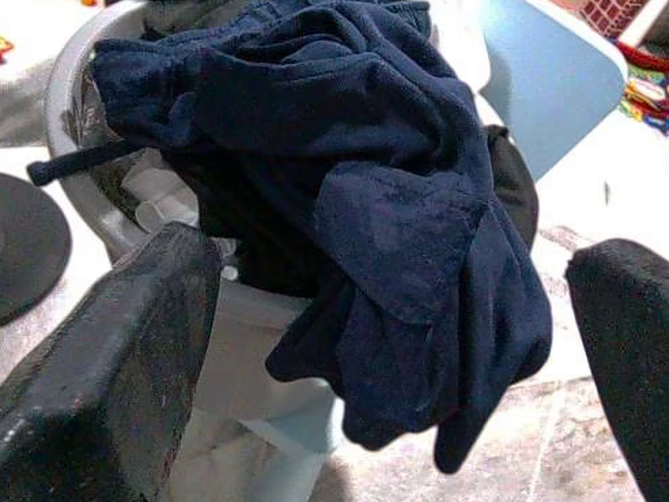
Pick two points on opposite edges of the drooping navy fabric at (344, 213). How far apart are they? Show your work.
Physical size ≈ 26.4 cm
Edges: (241, 14), (468, 454)
Size in pixels = √((468 - 241)² + (454 - 14)²) = 495 px
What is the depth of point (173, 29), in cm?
36.5
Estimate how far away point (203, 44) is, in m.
0.292
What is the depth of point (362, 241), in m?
0.230
